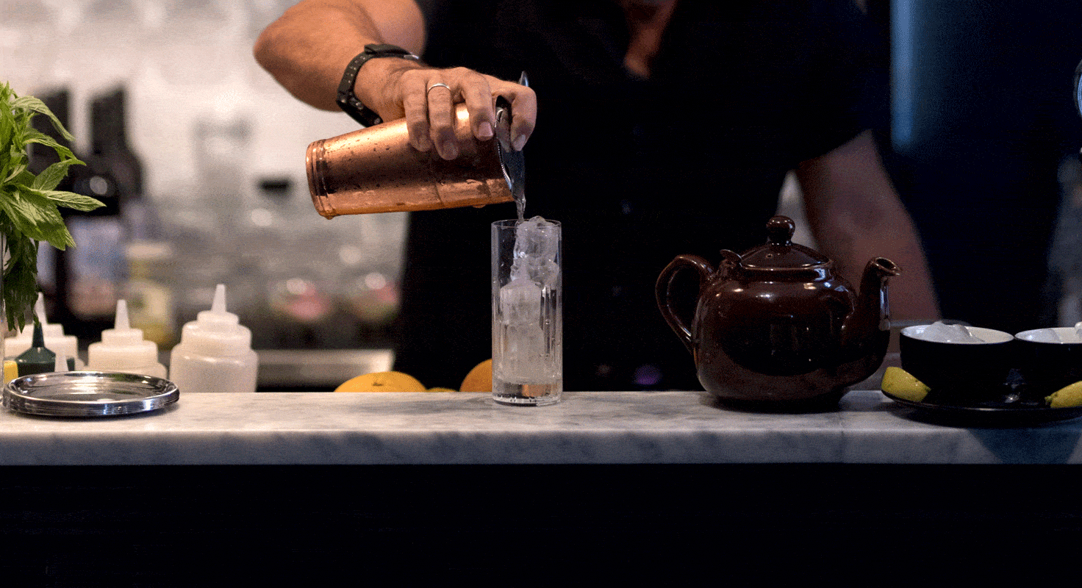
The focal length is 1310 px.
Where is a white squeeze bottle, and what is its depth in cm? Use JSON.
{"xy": [215, 352], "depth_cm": 129.9}
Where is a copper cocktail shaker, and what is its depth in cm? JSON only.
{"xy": [411, 169], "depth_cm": 109.2}
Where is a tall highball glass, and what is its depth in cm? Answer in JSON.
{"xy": [527, 312], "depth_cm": 109.3}
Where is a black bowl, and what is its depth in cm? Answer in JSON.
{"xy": [960, 364], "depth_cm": 102.1}
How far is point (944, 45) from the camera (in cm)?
173.2
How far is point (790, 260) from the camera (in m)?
1.064
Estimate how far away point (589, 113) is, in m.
1.659
